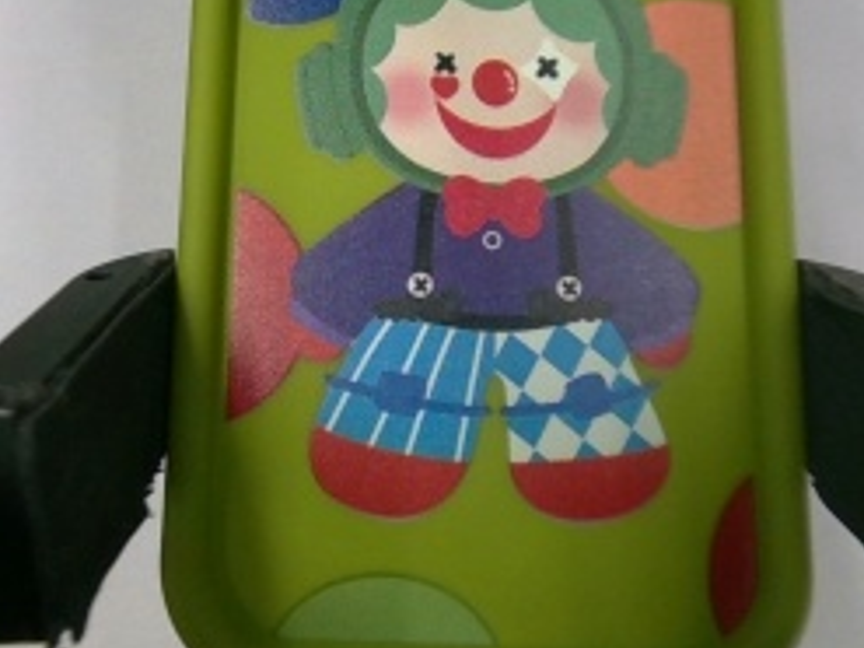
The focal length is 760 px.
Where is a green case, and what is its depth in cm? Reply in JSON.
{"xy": [487, 439], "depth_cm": 8.0}
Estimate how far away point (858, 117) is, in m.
0.186
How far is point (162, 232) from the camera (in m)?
0.167
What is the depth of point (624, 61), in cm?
8.5
